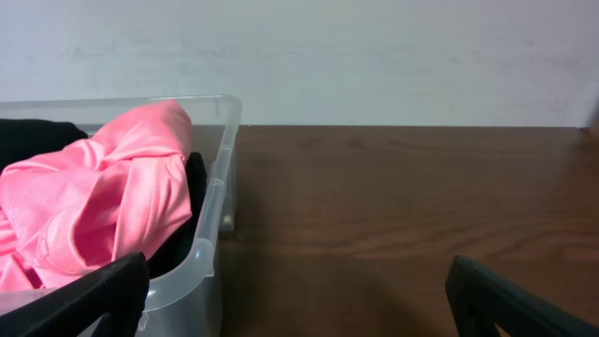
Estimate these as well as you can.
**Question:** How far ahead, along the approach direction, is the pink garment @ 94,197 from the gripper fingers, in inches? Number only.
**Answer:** 2.4

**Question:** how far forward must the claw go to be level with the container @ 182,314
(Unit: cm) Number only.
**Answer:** 4.9

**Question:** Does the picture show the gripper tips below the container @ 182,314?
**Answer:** no

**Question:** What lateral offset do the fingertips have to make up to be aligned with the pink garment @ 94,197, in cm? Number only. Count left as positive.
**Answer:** +10.4

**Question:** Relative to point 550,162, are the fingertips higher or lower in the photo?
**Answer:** lower

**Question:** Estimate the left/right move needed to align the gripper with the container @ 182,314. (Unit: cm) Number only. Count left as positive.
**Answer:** +6.6

